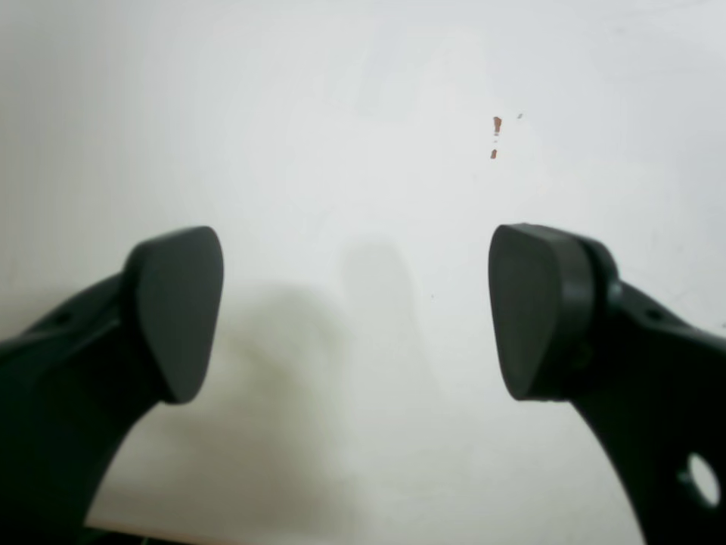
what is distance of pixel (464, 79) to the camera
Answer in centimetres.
20.4cm
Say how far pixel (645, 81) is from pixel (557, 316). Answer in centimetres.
17.2cm
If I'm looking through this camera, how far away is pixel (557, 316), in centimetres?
6.8cm
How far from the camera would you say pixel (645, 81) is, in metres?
0.180m
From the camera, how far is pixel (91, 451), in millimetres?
67mm
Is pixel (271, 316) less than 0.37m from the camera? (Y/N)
Y
